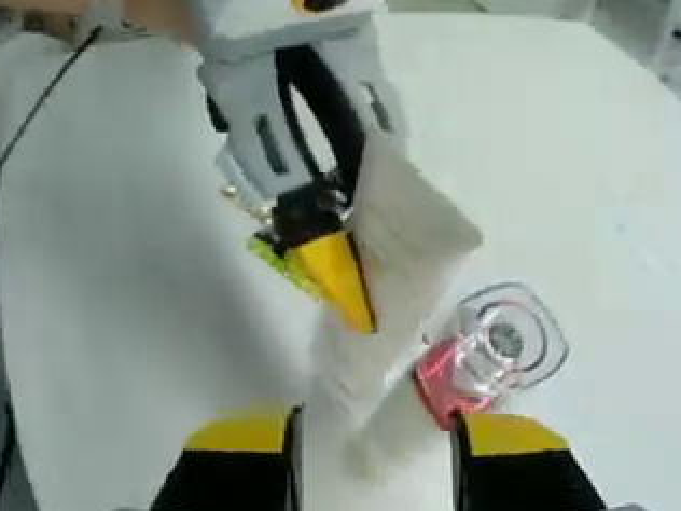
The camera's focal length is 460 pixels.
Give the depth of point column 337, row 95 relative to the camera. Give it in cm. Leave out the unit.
20.5
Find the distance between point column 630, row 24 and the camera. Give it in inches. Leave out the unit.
57.8
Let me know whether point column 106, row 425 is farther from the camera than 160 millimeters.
yes
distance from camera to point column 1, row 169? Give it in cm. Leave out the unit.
34.9
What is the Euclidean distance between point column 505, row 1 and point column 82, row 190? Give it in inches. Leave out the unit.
112.6
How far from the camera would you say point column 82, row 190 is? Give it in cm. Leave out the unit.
35.6
